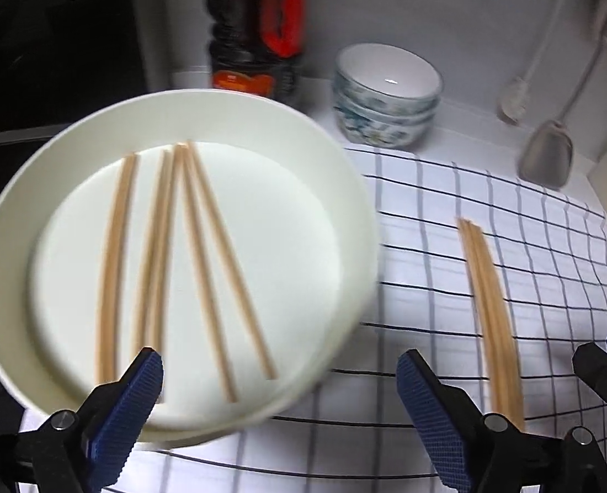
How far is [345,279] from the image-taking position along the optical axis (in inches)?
9.53

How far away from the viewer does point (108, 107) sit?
0.253m

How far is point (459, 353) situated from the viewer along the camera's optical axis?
251 millimetres

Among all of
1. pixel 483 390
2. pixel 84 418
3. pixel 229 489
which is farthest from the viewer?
pixel 483 390

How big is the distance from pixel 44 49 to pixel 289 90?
29.7cm

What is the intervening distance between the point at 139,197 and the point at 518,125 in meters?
0.510

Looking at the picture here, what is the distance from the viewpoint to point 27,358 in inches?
6.41

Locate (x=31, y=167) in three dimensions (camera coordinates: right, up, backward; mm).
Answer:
(-226, 70, -211)

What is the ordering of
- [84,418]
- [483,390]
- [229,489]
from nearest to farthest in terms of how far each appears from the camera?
[84,418], [229,489], [483,390]

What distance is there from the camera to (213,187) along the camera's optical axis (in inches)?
11.17

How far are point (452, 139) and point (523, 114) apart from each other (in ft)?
0.416

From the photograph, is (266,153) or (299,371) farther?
(266,153)

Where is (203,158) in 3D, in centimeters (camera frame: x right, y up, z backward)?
(-9.3, 8.4, -30.2)

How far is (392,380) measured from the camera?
233 millimetres

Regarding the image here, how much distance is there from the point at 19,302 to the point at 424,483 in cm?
33.5

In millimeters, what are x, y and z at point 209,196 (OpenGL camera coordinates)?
(-79, 43, -277)

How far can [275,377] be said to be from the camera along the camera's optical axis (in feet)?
0.665

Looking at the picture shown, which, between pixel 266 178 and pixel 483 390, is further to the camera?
pixel 266 178

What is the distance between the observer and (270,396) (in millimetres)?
195

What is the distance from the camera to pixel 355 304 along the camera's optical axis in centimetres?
19.3

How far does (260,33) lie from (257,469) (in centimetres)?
35.7

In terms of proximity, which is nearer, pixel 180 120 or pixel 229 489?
pixel 229 489

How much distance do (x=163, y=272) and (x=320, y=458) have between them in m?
0.171
